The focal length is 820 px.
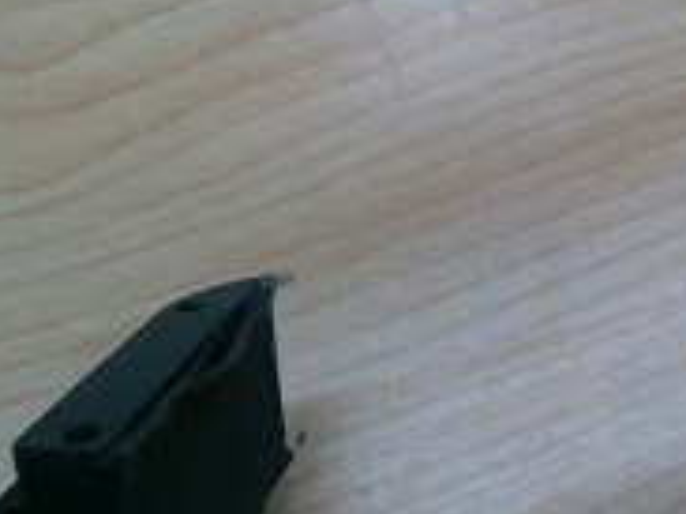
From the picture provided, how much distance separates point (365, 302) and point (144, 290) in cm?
3.2

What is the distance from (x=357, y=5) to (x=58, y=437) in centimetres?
10.4

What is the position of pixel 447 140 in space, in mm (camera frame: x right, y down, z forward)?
(17, -19, 134)

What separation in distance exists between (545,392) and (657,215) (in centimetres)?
3.5

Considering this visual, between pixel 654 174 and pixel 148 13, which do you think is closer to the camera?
pixel 654 174

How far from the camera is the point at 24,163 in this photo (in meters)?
0.140

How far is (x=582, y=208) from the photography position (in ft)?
0.406

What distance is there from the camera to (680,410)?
0.344ft

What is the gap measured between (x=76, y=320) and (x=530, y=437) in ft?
0.216

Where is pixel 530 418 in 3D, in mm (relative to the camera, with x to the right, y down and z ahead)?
(25, 22, 107)

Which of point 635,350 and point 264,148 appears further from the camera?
point 264,148

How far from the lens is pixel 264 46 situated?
148 mm

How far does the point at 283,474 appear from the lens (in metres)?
0.107

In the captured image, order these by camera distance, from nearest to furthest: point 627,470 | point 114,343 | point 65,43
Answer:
1. point 627,470
2. point 114,343
3. point 65,43

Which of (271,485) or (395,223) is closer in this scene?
(271,485)

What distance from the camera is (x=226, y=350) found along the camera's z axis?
85 mm

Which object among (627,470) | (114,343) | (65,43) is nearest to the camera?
(627,470)

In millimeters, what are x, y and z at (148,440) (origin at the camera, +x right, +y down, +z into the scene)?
(-15, 15, 70)

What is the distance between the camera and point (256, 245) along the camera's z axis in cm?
12.7

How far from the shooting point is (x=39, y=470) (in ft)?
0.227

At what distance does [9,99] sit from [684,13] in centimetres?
11.7

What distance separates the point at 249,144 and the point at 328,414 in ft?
0.159

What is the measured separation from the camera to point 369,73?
143 mm
